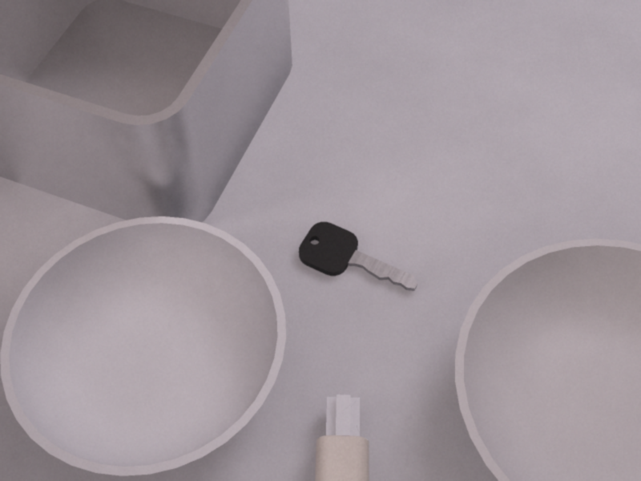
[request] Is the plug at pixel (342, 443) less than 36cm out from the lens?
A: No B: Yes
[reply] B
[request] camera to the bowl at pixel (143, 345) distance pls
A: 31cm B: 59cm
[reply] A
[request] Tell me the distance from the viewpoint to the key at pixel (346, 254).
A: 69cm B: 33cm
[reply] B
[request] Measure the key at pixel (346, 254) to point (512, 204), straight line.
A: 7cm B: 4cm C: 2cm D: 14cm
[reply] A
